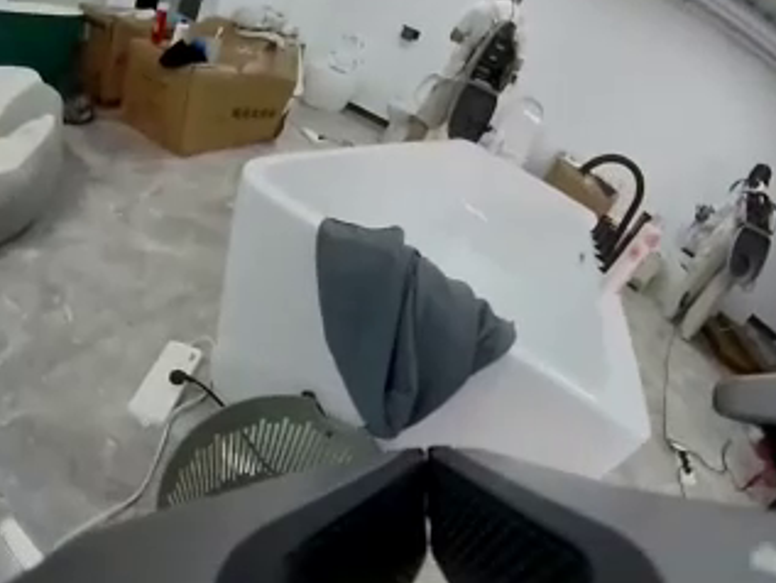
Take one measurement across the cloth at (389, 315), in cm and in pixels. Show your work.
Physical size ≈ 26.9 cm
Edges: (318, 228), (453, 394)
Apparent size = √((453 - 318)² + (394 - 228)²) = 214 px
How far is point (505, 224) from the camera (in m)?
1.663
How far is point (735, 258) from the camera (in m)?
2.248
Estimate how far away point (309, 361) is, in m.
0.582
